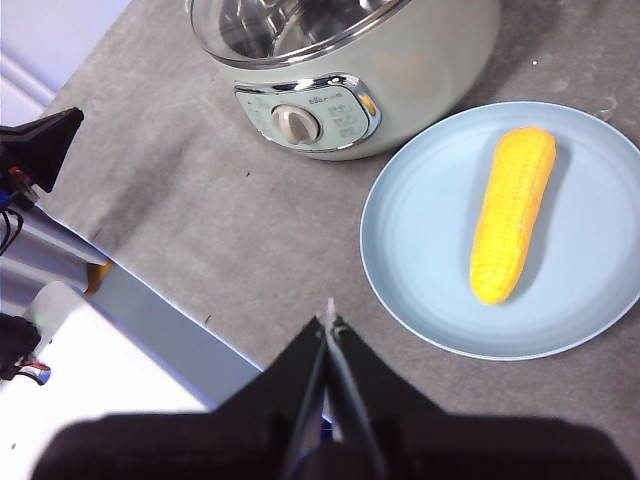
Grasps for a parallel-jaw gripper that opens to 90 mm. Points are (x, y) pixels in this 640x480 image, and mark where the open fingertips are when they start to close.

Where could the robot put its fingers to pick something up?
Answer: [[471, 219], [555, 227]]

